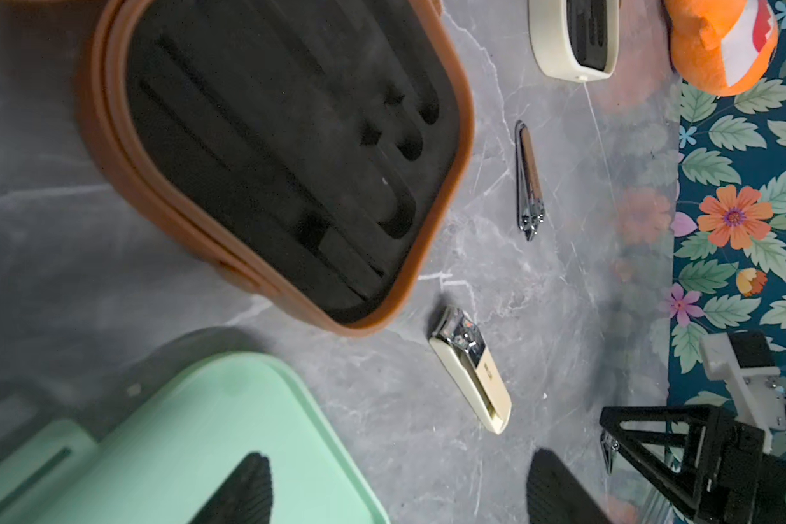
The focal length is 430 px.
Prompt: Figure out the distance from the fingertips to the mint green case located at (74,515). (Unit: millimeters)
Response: 74

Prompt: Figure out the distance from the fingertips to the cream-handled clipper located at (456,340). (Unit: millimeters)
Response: 91

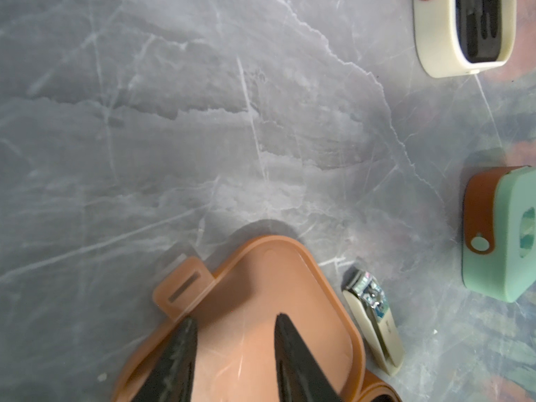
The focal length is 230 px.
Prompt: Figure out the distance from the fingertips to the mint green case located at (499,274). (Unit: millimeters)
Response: 237

